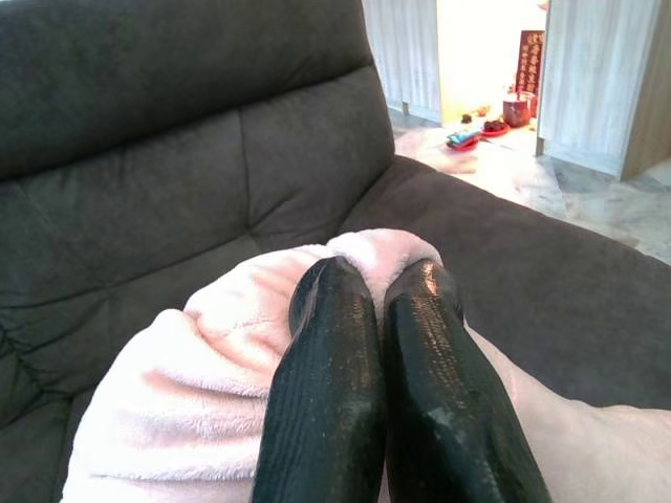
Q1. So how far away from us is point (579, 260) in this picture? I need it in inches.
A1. Point (579, 260) sits about 19.4in away.

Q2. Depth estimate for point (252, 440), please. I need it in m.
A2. About 0.087m from the camera.

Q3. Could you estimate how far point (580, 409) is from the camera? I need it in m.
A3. Estimated at 0.154m.

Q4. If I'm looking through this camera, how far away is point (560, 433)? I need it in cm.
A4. It's roughly 13.9cm from the lens.

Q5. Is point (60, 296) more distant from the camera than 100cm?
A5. Nope

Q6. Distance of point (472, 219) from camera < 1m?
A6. Yep

